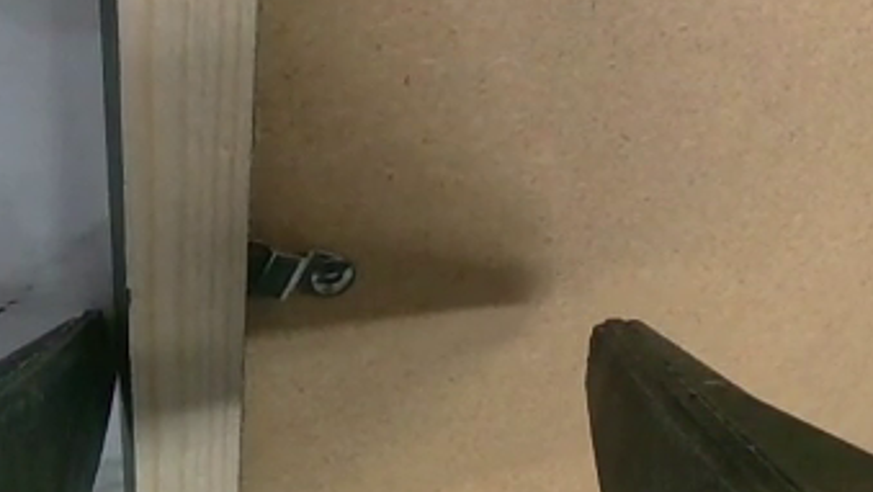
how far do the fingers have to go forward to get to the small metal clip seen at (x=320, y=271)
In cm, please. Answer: 1.1 cm
